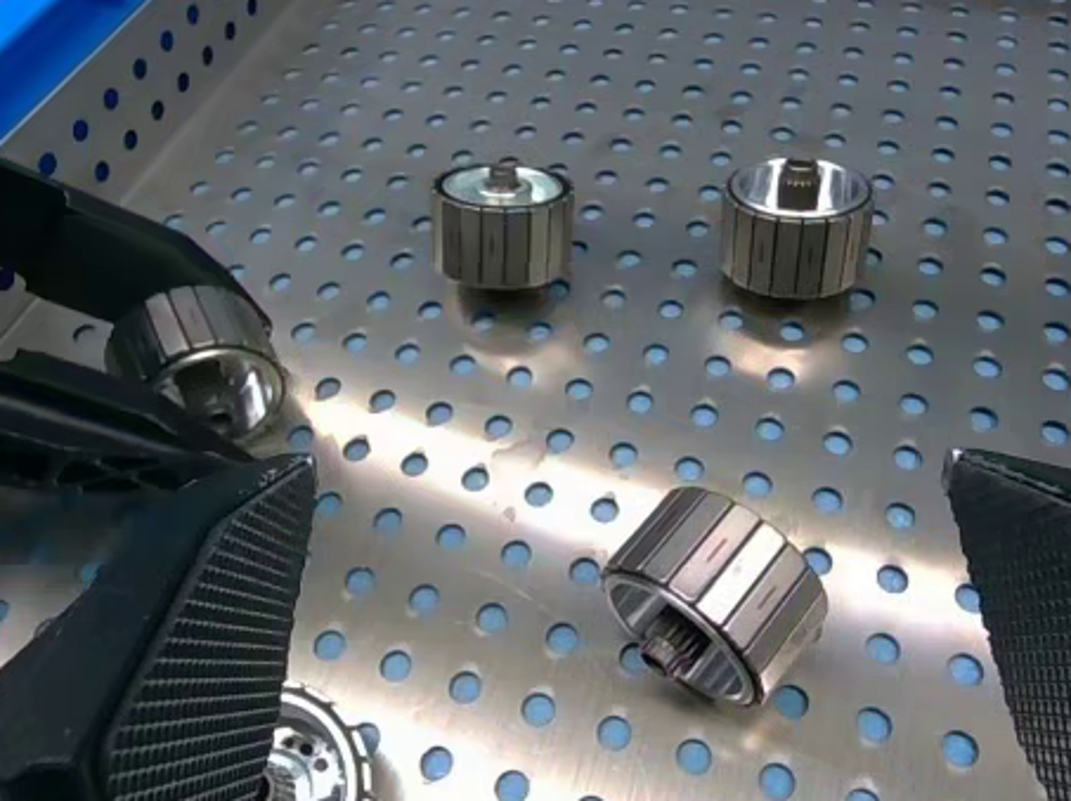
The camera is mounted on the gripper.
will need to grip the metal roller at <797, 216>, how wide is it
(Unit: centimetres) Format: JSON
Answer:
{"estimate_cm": 3.8}
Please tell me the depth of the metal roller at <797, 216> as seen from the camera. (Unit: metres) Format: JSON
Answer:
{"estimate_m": 0.239}
